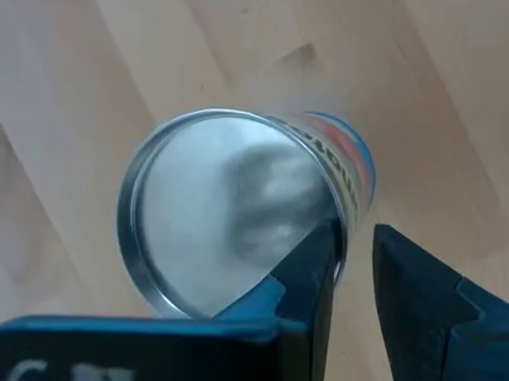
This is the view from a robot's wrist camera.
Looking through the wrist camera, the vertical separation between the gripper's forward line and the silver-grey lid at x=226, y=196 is 0.7 cm up.
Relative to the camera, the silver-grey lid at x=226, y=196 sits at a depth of 12.2 cm.
